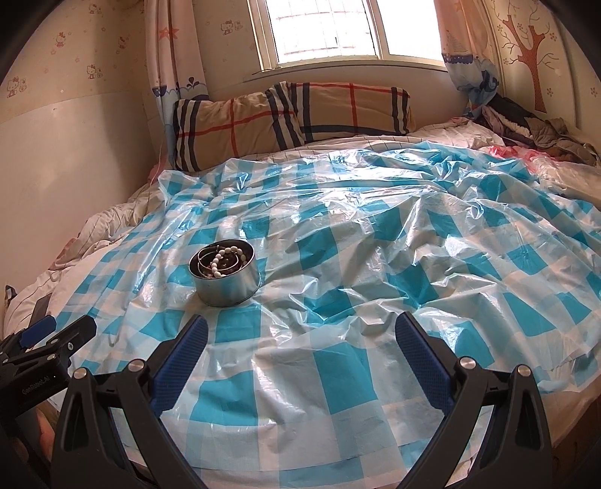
[INFO] farther from viewpoint the surface at (116, 254) vs the surface at (429, 246): The surface at (116, 254).
[INFO] sensor-to-surface at (401, 197) distance: 42.1 cm.
[INFO] proximity winner the surface at (240, 116) vs the surface at (341, 296): The surface at (341, 296).
[INFO] depth of the surface at (422, 103): 94.0 cm.
[INFO] real distance the surface at (116, 254) to the surface at (224, 98): 100.1 cm.
[INFO] the surface at (224, 98) range from camera: 99.6 cm.
